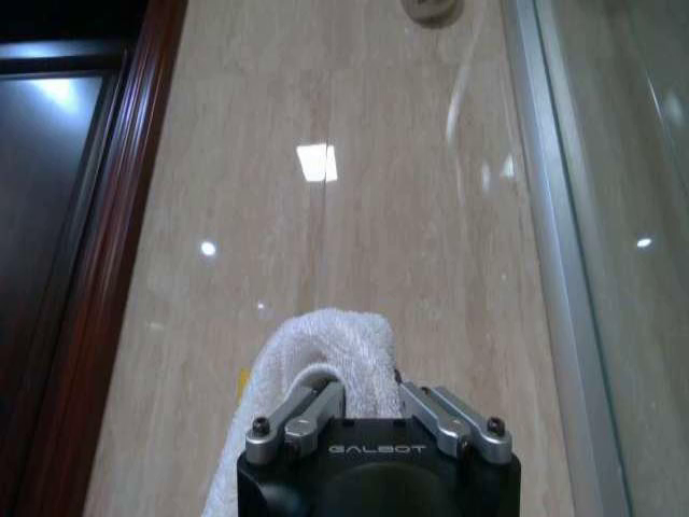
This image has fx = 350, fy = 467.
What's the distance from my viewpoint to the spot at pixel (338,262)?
It's about 424 millimetres away.
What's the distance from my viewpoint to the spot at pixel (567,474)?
It's about 335 millimetres away.
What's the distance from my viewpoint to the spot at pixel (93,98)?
It's about 662 millimetres away.
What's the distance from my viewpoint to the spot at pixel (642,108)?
It's about 403 millimetres away.
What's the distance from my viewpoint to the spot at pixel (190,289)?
It's about 432 millimetres away.
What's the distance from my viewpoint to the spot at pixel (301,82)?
It's about 510 millimetres away.
